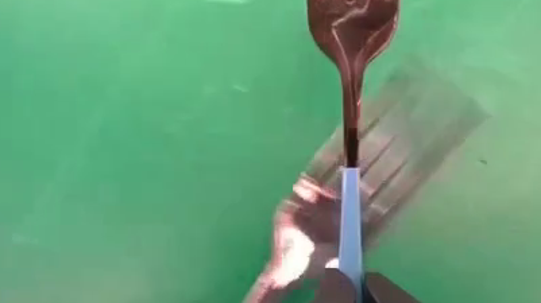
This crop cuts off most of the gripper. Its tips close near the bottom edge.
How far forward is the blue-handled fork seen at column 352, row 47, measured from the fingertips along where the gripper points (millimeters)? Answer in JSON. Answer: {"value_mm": 12}
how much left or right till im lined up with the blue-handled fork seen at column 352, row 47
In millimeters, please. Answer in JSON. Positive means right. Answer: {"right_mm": -2}
